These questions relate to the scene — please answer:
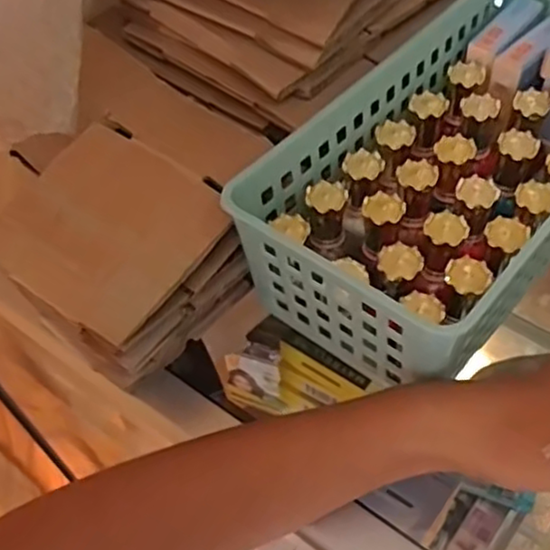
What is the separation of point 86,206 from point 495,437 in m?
0.229

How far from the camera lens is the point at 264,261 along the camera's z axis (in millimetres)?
348

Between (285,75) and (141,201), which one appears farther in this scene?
(285,75)

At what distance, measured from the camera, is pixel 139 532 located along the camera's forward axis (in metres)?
0.281

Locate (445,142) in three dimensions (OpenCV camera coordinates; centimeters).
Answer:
(9.5, -7.1, 38.0)

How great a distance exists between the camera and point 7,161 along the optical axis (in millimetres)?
381

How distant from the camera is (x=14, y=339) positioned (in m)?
0.744

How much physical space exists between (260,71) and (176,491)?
0.797 ft

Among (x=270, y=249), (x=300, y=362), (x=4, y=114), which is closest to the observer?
(x=270, y=249)

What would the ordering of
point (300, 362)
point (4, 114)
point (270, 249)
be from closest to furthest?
1. point (270, 249)
2. point (4, 114)
3. point (300, 362)

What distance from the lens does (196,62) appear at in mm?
430

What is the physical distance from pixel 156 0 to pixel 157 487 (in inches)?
11.97

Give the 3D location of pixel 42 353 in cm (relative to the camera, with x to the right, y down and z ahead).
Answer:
(-26.6, 9.3, 77.8)

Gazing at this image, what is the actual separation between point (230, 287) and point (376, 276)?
0.088 metres

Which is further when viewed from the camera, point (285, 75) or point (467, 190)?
point (285, 75)

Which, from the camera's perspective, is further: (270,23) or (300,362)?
(300,362)

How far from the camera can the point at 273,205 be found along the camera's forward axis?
0.361 metres

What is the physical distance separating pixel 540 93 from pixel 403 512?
271 mm

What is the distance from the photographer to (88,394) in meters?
0.842

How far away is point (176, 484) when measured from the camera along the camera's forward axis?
0.943 ft

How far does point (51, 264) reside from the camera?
1.133 feet

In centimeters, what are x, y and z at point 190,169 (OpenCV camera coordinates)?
(-4.3, -5.2, 36.0)
